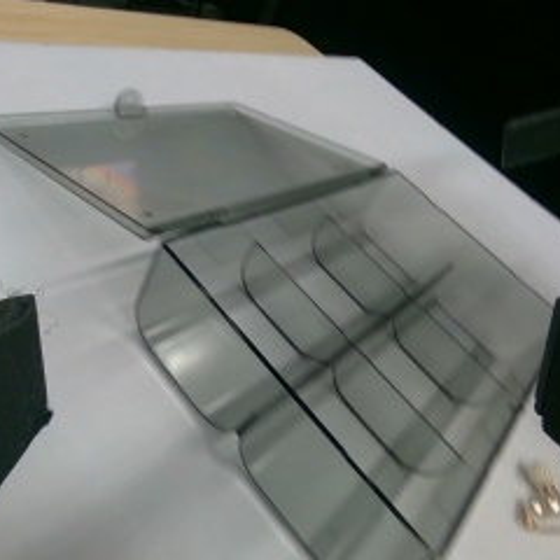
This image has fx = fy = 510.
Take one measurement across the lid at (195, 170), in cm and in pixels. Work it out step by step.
True size ≈ 15.6 cm
Edges: (9, 149), (343, 188)
Apparent size = √((343 - 9)² + (188 - 149)²) = 336 px
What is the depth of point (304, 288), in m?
0.255
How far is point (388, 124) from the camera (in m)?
0.470
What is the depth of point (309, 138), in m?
0.369
